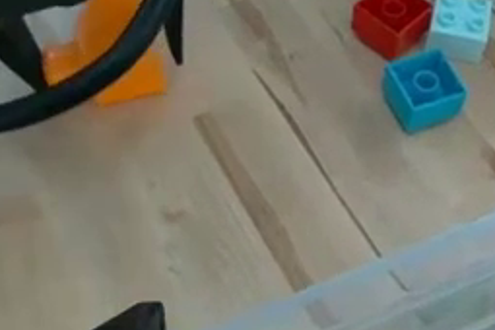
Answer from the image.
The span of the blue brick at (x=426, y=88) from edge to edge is 3.7 cm.
